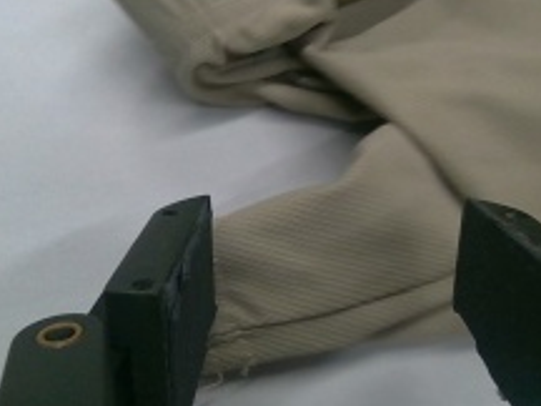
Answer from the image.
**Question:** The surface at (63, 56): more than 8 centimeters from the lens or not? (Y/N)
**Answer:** Y

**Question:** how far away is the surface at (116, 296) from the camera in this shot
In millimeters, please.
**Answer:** Approximately 70 millimeters.

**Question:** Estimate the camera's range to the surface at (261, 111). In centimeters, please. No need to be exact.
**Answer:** Close to 15 centimeters.

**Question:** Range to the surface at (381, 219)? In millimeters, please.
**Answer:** Close to 109 millimeters.

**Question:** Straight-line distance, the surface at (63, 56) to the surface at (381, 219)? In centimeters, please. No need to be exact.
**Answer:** My estimate is 10 centimeters.

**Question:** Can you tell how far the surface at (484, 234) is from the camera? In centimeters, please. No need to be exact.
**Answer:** About 9 centimeters from the camera.

